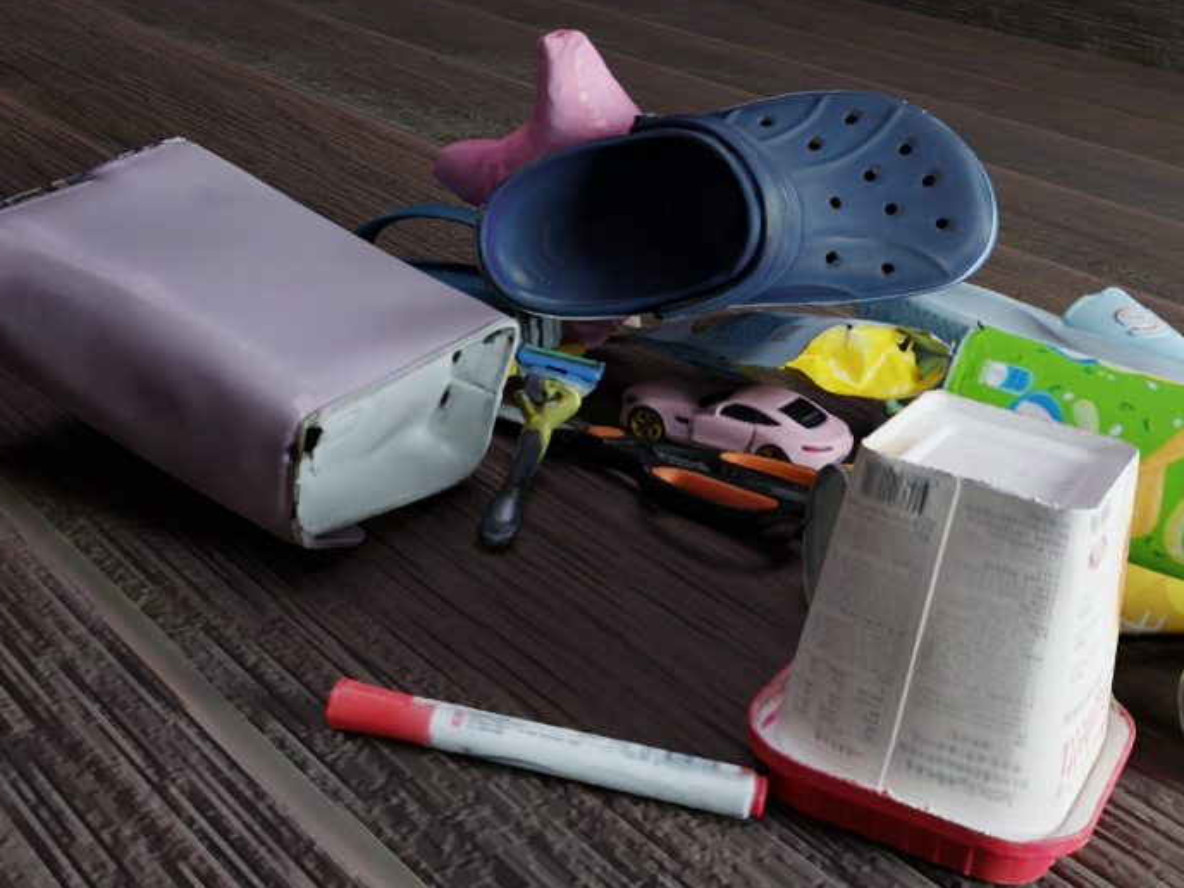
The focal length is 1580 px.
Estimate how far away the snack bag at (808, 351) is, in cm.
79.8
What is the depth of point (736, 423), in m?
0.77
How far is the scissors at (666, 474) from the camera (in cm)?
76.1
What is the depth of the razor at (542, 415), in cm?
71.2
